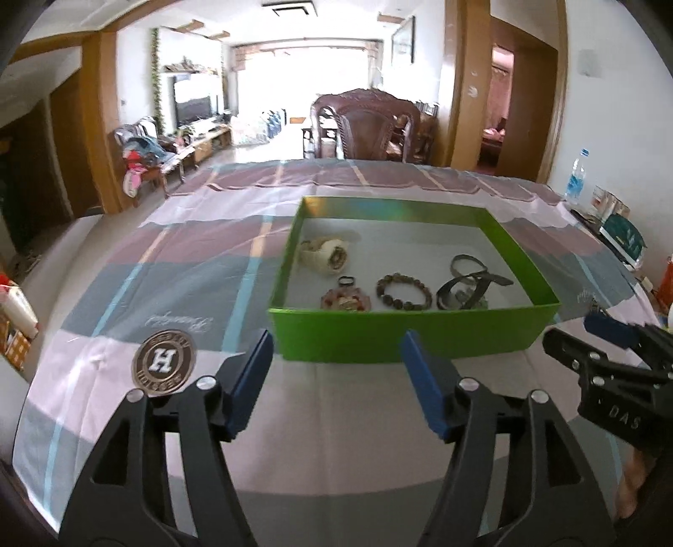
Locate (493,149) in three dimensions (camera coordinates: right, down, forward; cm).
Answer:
(264.2, -198.8, 345.6)

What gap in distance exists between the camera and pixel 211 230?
405 millimetres

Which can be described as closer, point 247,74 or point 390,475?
point 390,475

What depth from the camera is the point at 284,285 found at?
23.3 centimetres

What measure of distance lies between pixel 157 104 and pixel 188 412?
415.4 cm

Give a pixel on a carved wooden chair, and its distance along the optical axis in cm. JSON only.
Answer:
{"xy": [364, 126], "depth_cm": 92.3}

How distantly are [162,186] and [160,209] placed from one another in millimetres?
2526

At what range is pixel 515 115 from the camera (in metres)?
2.205

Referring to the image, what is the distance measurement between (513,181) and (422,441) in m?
0.883

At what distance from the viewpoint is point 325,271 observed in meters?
0.309

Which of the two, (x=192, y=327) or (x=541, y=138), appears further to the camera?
(x=541, y=138)

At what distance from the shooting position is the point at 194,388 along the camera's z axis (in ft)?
0.216

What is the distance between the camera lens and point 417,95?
268.9cm

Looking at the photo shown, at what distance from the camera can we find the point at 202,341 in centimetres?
23.5

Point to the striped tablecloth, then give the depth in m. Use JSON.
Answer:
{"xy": [202, 235], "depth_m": 0.392}

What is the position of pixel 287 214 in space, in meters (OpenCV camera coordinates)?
(-0.087, -0.092, 0.445)

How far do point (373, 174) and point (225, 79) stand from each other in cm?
569.1

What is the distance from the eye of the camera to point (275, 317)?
184 millimetres

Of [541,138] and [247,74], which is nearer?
[541,138]
